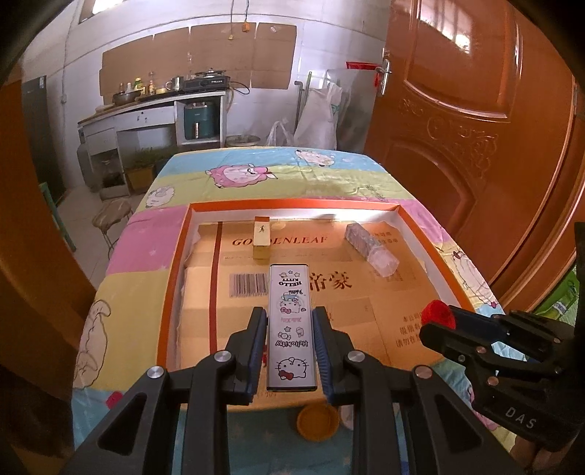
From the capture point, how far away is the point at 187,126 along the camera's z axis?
131.3 centimetres

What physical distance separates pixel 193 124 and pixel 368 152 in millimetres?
1222

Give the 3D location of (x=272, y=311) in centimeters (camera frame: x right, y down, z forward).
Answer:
(-1.0, 3.1, 12.3)

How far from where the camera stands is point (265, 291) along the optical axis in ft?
0.682

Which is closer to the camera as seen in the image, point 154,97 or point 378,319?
point 378,319

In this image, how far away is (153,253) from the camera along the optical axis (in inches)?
9.08

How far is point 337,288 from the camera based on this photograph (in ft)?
0.719

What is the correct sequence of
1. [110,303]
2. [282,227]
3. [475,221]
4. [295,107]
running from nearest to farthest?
[110,303], [282,227], [475,221], [295,107]

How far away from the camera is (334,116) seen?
3.854ft

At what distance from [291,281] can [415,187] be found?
2.534 ft

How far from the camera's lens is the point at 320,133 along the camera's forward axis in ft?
4.085

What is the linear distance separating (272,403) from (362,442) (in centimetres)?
11.9

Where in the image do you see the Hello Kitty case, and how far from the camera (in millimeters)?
(291, 329), 118 millimeters

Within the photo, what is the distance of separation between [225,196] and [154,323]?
0.746ft

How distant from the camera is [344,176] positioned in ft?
1.446

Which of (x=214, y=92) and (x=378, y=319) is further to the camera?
(x=214, y=92)

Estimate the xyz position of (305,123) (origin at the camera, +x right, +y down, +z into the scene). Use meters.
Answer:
(0.101, -0.879, 1.308)

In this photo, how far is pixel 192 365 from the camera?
0.152 metres
